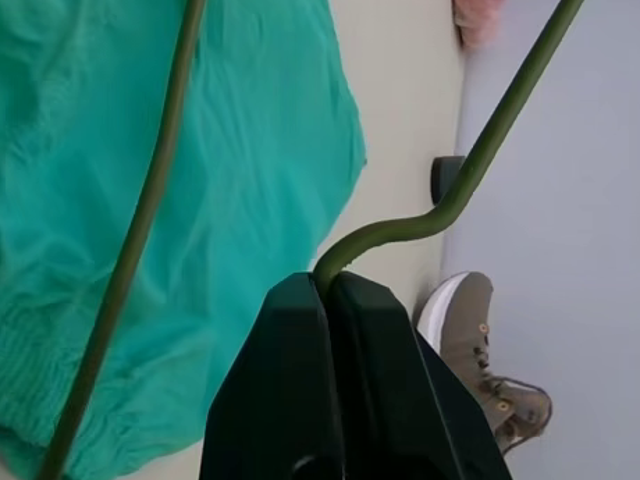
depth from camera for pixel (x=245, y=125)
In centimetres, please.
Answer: Roughly 26.8 centimetres.
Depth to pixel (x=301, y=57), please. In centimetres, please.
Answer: Roughly 32.1 centimetres.
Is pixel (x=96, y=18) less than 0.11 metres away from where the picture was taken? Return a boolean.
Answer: False
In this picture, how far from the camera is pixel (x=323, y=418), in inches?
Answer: Roughly 2.4 inches.
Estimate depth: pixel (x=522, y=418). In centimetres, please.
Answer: Roughly 57.5 centimetres.
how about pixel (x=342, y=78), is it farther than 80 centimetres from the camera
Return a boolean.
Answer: False
